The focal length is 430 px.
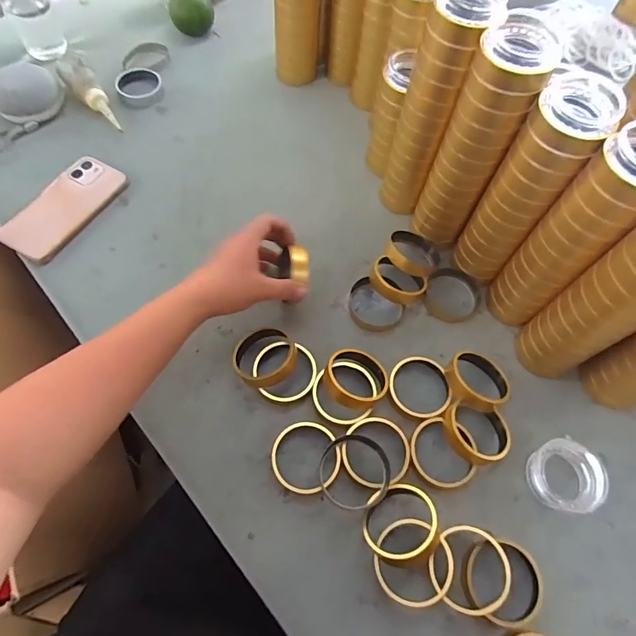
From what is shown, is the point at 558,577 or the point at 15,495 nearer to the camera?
the point at 15,495

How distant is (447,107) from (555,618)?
514mm

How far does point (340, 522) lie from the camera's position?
42.3 centimetres

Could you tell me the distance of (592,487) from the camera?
1.425ft

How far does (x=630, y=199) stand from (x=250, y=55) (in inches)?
26.35

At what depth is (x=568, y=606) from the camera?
403 mm

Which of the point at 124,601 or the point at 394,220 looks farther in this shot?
the point at 394,220

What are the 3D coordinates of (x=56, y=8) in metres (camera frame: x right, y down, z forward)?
(-0.468, -0.554, 0.771)

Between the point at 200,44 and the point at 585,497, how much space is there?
34.37 inches

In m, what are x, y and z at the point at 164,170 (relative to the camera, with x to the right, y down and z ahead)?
(-0.222, -0.213, 0.621)

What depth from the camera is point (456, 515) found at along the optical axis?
0.435 m

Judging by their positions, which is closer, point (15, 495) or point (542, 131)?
point (15, 495)

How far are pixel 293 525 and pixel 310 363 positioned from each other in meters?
0.164

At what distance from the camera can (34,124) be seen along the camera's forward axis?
2.132 ft

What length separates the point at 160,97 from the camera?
0.694 m

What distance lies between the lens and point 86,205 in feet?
1.865

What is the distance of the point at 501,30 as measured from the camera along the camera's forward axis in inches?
14.63

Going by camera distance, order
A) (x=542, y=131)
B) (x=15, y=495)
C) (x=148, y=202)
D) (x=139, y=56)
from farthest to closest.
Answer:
(x=139, y=56)
(x=148, y=202)
(x=542, y=131)
(x=15, y=495)

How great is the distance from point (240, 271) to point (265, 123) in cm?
40.0

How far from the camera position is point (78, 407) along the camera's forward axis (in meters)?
0.354

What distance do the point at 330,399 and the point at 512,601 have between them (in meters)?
0.250

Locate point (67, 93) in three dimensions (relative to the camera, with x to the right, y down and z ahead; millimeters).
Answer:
(-389, -349, 669)

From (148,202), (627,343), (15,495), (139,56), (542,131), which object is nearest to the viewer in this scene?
(15,495)
